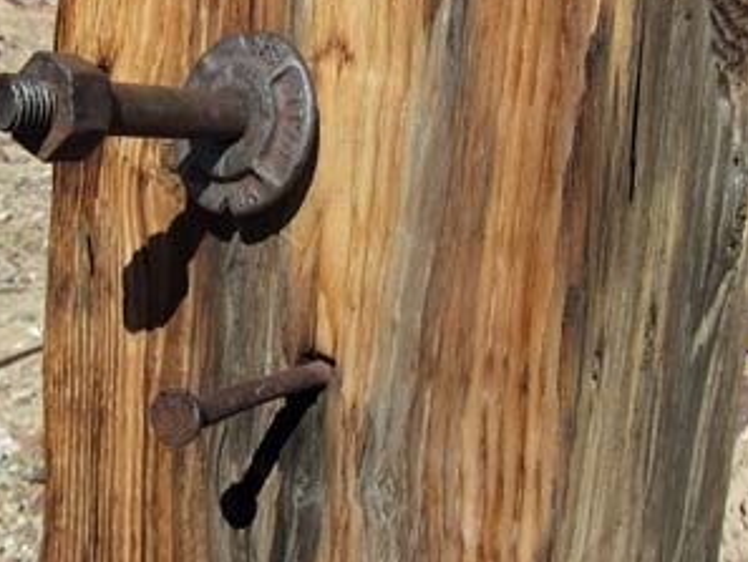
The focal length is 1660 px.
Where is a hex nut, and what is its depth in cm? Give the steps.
Pixel: (71, 107)
Endpoints: (66, 54), (76, 160)
Apparent span = sqrt((76 - 66)^2 + (160 - 54)^2) = 106 px
Physical span: about 3.8 cm
Depth = focal length * physical span / apparent span = 1660 * 3.8 / 106 = 59.5 cm
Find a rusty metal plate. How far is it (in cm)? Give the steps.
Pixel: (265, 132)
Endpoints: (232, 215), (273, 36)
Apparent span = sqrt((273 - 232)^2 + (215 - 36)^2) = 184 px
Physical span: about 7.4 cm
Depth = focal length * physical span / apparent span = 1660 * 7.4 / 184 = 66.8 cm
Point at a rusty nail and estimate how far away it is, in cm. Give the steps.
Pixel: (230, 401)
Endpoints: (152, 427), (331, 369)
Apparent span = sqrt((331 - 152)^2 + (427 - 369)^2) = 188 px
Physical span: about 7.1 cm
Depth = focal length * physical span / apparent span = 1660 * 7.1 / 188 = 62.7 cm
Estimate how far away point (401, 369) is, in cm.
64.9
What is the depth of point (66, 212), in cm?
77.6
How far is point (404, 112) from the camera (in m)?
0.65
